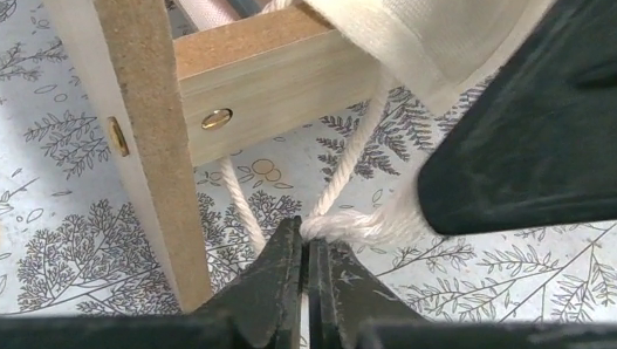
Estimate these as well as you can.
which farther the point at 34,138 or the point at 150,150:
point at 34,138
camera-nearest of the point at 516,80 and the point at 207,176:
point at 516,80
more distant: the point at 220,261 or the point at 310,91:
point at 220,261
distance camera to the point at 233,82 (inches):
5.4
